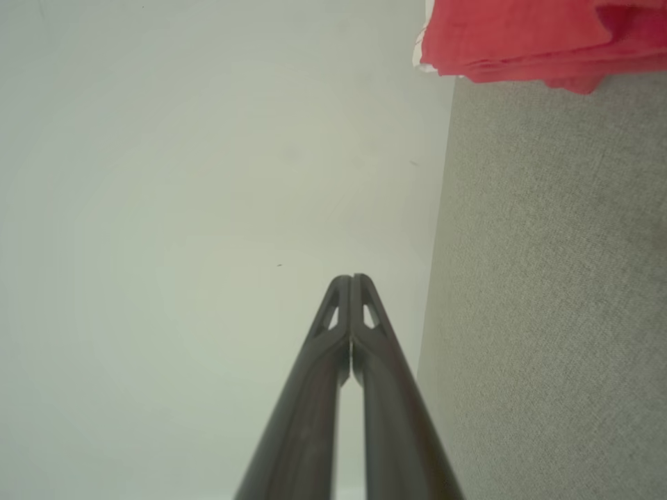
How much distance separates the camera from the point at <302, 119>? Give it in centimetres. 48.9 centimetres
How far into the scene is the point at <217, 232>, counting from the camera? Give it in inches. 21.3 inches
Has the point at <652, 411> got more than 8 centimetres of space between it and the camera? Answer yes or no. yes
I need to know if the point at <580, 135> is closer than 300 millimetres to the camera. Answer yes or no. yes
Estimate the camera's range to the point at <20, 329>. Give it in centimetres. 56.3 centimetres
